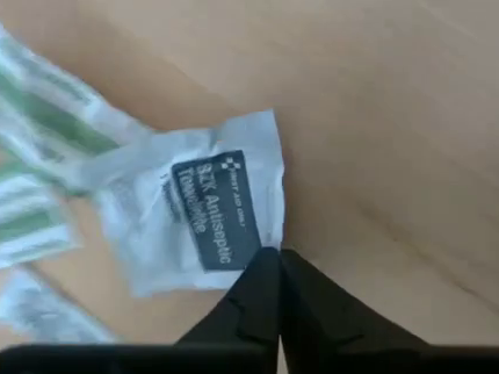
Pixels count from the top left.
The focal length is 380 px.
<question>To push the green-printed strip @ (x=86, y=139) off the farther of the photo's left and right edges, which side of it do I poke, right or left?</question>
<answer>left</answer>
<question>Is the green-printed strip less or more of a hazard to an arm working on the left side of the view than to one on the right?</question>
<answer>more</answer>
